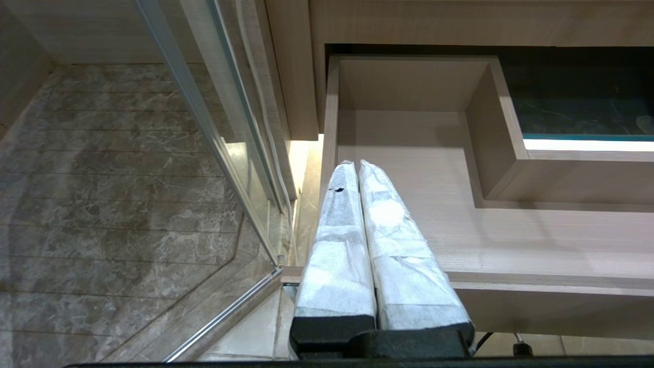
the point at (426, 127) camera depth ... 62 centimetres
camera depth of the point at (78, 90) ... 103 centimetres
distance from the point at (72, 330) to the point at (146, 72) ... 78 centimetres
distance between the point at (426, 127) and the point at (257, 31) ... 35 centimetres
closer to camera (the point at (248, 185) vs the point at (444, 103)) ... the point at (248, 185)
